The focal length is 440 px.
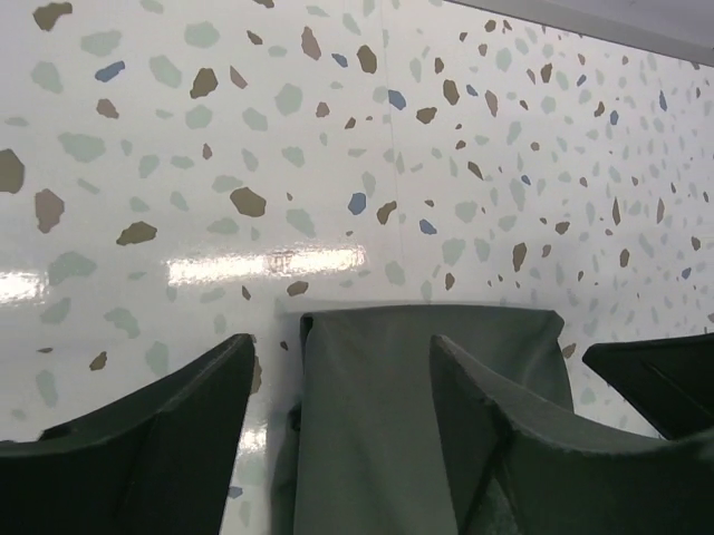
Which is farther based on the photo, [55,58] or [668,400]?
[668,400]

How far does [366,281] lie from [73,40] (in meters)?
0.204

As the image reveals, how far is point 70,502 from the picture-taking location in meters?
0.055

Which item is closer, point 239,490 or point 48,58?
point 48,58

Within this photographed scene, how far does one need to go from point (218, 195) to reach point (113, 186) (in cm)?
5.2

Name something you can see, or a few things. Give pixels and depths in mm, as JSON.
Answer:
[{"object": "shirt", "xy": [379, 424], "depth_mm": 288}]

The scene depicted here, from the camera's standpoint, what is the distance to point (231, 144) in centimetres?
25.0

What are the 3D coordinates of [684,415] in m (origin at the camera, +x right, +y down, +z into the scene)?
(0.169, 0.076, 0.227)

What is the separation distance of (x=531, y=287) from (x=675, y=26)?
337 mm

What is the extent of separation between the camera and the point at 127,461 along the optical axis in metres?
0.068

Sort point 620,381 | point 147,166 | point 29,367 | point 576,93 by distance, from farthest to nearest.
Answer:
1. point 576,93
2. point 620,381
3. point 147,166
4. point 29,367

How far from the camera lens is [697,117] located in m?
0.484

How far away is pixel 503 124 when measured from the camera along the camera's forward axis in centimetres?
34.8

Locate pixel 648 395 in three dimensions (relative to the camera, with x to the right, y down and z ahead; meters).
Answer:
(0.160, 0.070, 0.242)

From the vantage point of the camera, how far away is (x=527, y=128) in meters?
0.360

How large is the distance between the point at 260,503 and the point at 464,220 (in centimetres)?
23.3

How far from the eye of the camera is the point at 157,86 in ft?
0.763

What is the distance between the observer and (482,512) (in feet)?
0.288
